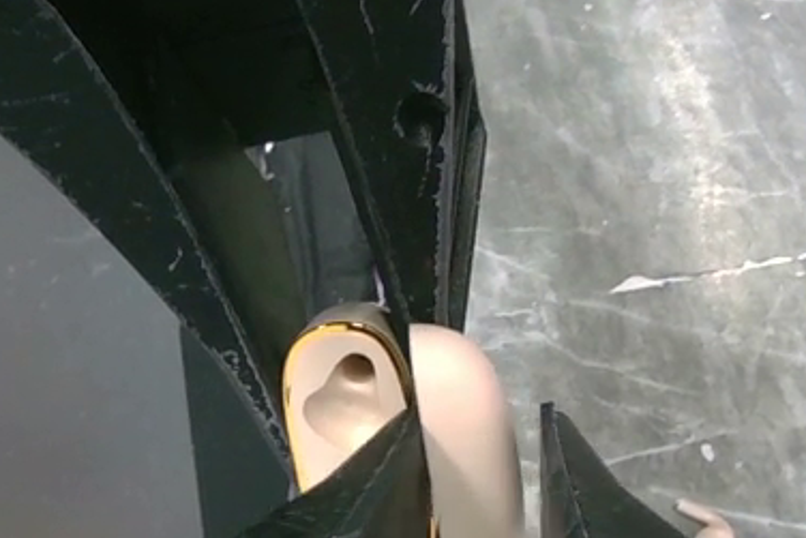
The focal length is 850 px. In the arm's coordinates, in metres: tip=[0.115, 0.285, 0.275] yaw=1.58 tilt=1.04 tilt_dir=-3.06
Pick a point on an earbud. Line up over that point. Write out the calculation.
Earbud: pixel (721, 530)
Going straight down, the gripper lands at: (480, 432)
Error right in the picture ≈ 0.068 m
Error up in the picture ≈ -0.035 m
Picture right, in the arm's axes = (cos(yaw), sin(yaw)) = (cos(1.58), sin(1.58)) = (-0.009, 1.000)
Picture up, in the arm's axes = (-sin(yaw), cos(yaw)) = (-1.000, -0.009)
Move = error right × picture right + error up × picture up = 0.068 × (-0.009, 1.000) + (-0.035) × (-1.000, -0.009) = (0.034, 0.068) m
Goal = tip + move = (0.115, 0.285) + (0.034, 0.068) = (0.149, 0.353) m
Distance to move = √(0.034² + 0.068²) = 0.076 m
Lined up already (within 0.02 m)? 0.076 ≥ 0.02, so no
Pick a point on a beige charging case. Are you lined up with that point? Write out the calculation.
Beige charging case: pixel (350, 384)
Going straight down, the gripper lands at: (480, 432)
Error right in the picture ≈ -0.024 m
Error up in the picture ≈ 0.009 m
Picture right, in the arm's axes = (cos(yaw), sin(yaw)) = (cos(1.58), sin(1.58)) = (-0.009, 1.000)
Picture up, in the arm's axes = (-sin(yaw), cos(yaw)) = (-1.000, -0.009)
Move = error right × picture right + error up × picture up = -0.024 × (-0.009, 1.000) + 0.009 × (-1.000, -0.009) = (-0.009, -0.024) m
Goal = tip + move = (0.115, 0.285) + (-0.009, -0.024) = (0.106, 0.261) m
Distance to move = √((-0.009)² + (-0.024)²) = 0.026 m
Lined up (within 0.02 m)? 0.026 ≥ 0.02, so no
